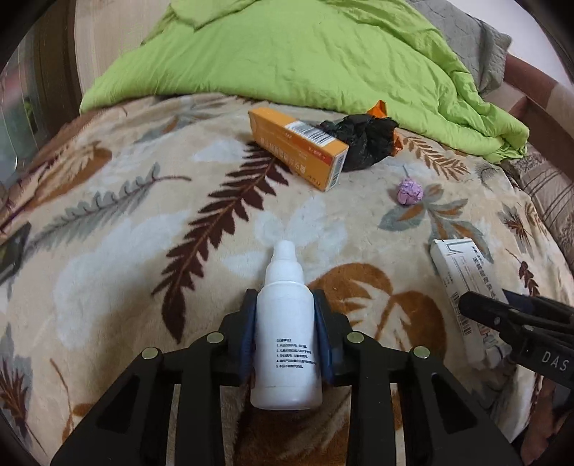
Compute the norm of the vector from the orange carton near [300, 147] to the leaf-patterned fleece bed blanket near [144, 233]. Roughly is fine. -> 0.15 metres
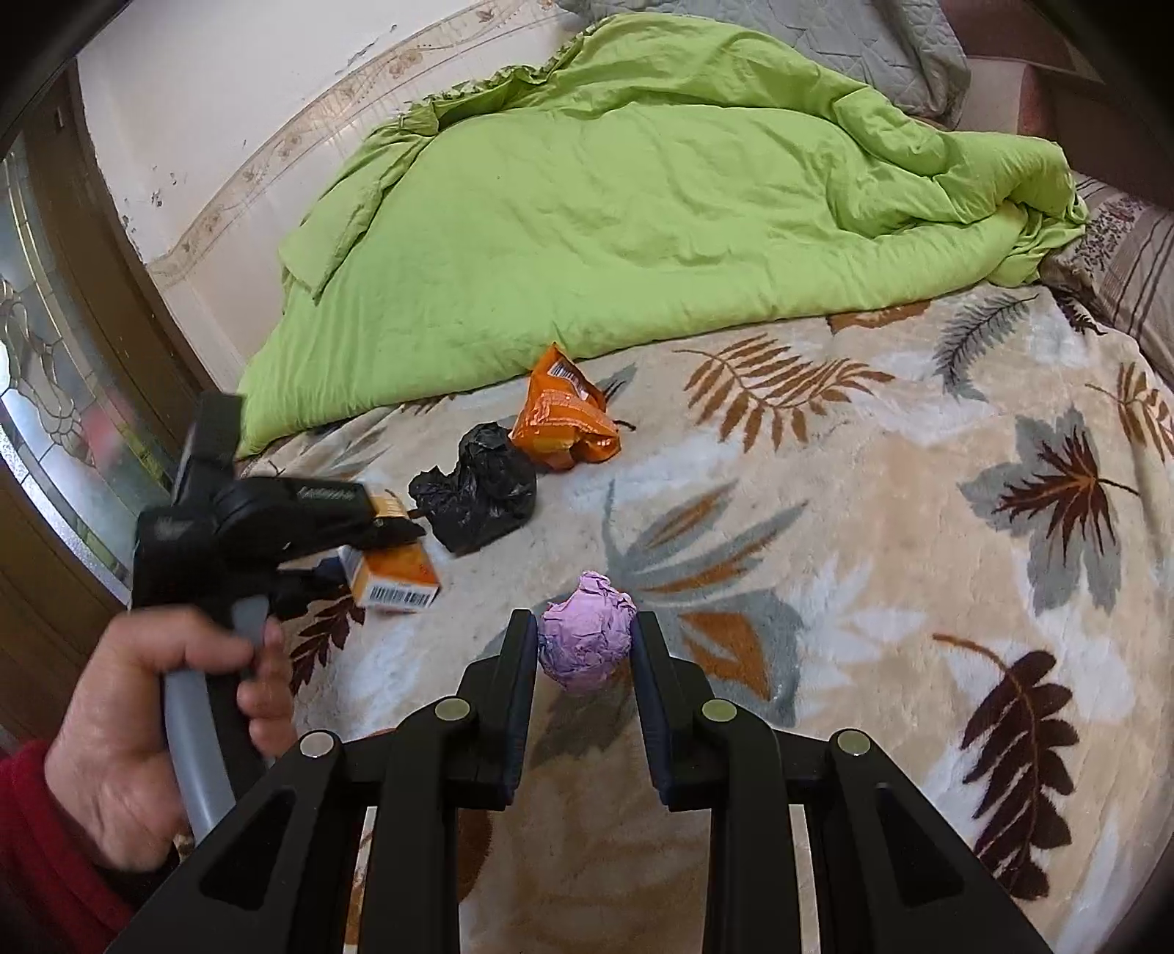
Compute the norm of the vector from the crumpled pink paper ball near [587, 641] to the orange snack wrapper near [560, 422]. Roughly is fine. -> 0.17 metres
